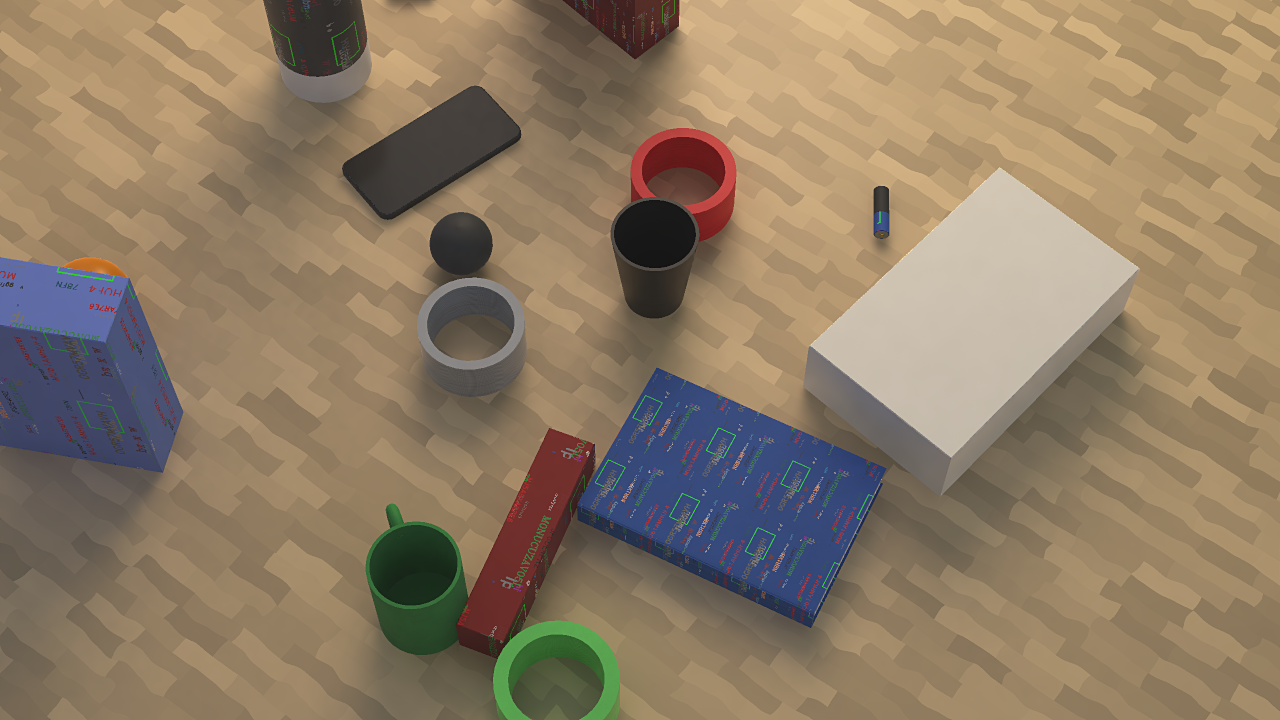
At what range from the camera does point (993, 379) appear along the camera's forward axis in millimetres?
1697

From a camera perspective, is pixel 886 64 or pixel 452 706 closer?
pixel 452 706

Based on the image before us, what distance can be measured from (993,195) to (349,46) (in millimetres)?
608

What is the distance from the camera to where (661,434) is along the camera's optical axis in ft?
5.637

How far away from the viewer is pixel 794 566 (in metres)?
1.657

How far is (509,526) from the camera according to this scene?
5.445 ft

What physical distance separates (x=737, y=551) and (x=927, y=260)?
12.27 inches

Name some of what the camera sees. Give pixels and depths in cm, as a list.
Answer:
- mug [416,579]: 167.8 cm

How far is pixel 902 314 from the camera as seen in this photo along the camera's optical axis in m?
1.729

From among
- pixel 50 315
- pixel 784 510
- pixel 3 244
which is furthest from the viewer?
pixel 3 244

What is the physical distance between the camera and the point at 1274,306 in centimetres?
181.8

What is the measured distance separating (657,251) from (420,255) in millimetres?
218

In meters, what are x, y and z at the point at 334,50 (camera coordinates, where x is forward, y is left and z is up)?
(1.871, 0.283, 0.287)

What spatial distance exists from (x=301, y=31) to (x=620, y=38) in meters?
0.311

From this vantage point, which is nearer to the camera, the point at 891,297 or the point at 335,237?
the point at 891,297

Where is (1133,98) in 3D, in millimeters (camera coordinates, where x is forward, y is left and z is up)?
(1936, -473, 251)

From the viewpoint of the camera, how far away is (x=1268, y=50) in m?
1.965

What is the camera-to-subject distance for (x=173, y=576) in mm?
1683
